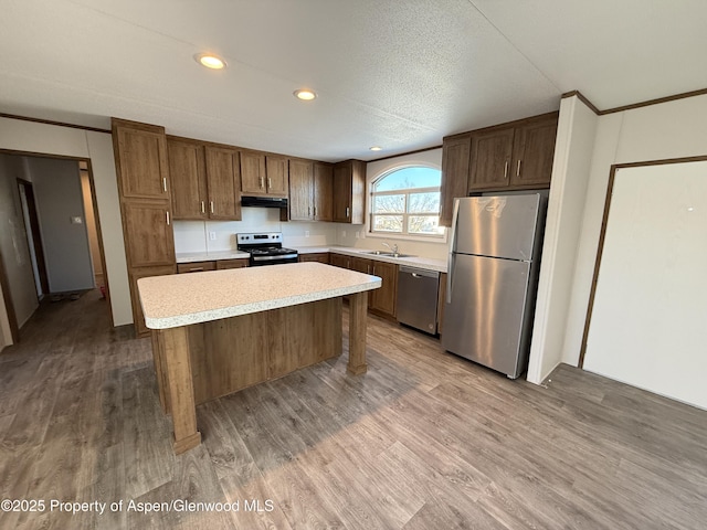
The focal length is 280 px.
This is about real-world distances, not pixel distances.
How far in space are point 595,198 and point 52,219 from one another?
8161 millimetres

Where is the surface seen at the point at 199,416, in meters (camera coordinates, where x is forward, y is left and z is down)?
(2.07, 1.14, 1.12)

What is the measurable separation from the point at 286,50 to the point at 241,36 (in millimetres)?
256

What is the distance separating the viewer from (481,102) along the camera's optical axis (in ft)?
7.77

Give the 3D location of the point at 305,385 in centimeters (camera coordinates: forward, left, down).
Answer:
(247, 42, 106)

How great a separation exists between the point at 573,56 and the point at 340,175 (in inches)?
144

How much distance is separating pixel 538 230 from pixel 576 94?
1.05 meters

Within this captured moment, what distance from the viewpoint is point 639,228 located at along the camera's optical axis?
247cm

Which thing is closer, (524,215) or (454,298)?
(524,215)

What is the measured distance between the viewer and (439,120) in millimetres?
2834

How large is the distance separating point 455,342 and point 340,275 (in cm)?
148

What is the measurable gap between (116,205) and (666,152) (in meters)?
5.64

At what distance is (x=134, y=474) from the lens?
1.59 metres

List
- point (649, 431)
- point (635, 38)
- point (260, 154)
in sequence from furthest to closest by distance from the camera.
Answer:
1. point (260, 154)
2. point (649, 431)
3. point (635, 38)

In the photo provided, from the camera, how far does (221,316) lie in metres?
1.62

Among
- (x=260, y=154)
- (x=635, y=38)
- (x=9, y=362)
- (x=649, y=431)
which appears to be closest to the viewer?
(x=635, y=38)

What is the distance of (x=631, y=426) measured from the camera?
2.05 metres

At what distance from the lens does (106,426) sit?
194cm

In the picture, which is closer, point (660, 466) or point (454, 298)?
point (660, 466)

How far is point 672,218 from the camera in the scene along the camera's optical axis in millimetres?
2326

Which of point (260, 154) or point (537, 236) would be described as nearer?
point (537, 236)

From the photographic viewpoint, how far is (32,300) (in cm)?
417

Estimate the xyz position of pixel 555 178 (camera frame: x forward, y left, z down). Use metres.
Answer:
(2.31, -1.66, -0.71)
